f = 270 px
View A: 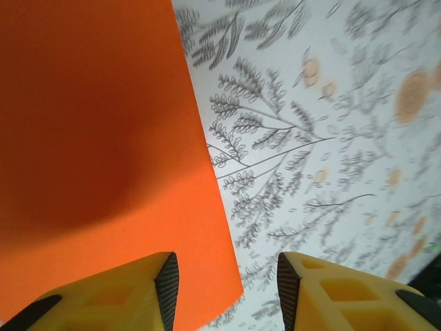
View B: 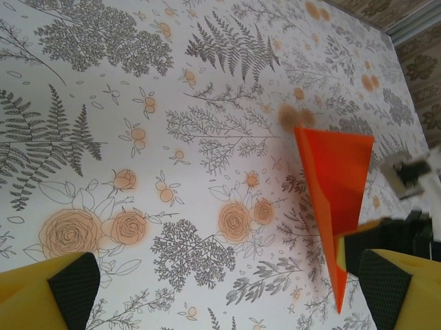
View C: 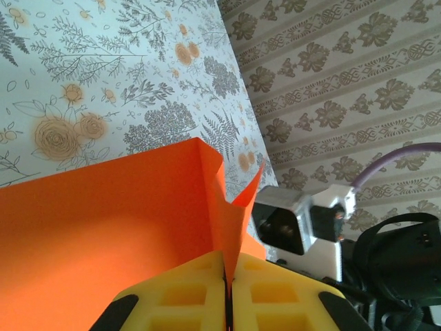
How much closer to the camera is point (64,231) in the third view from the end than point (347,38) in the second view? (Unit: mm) 451
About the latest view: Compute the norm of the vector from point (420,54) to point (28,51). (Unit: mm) 654
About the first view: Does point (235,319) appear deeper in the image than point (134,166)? yes
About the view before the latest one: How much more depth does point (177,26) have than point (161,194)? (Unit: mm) 63
